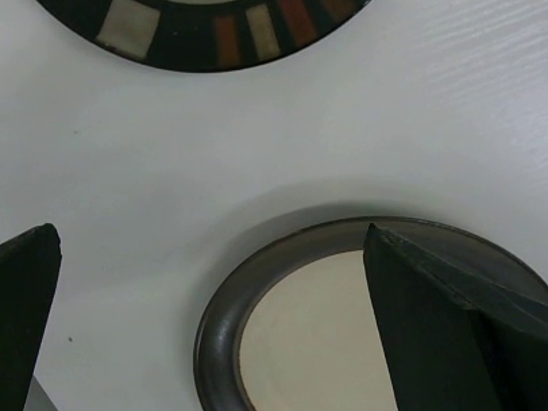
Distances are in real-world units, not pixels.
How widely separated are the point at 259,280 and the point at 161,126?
0.344 feet

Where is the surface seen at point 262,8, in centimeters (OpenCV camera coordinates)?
(-0.6, -9.7, 25.5)

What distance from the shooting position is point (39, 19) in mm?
274

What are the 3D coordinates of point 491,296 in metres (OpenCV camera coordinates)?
(0.038, 0.016, 0.097)

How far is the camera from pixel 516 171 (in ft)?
0.974

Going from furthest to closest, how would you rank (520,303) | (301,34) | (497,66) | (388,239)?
(497,66), (301,34), (388,239), (520,303)

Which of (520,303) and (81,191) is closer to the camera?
(520,303)

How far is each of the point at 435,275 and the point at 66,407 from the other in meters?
0.365

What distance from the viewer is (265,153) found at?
0.300 metres

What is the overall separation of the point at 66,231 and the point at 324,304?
0.169 m

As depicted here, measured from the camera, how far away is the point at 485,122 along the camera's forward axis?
11.28 inches

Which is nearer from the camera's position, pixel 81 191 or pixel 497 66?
pixel 497 66

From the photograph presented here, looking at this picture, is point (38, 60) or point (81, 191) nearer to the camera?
point (38, 60)

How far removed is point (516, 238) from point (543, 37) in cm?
11.2

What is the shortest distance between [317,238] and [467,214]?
8.7 cm

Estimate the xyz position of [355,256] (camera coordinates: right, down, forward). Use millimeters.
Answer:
(48, 30, 323)

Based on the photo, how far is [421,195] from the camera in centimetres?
30.5

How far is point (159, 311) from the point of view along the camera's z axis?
34.9 centimetres

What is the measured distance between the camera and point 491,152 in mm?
293

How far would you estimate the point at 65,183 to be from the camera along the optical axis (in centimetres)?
31.5

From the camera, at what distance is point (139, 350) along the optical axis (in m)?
0.364

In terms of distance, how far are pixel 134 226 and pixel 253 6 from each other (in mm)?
151

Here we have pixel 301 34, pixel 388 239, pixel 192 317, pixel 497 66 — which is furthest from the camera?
pixel 192 317
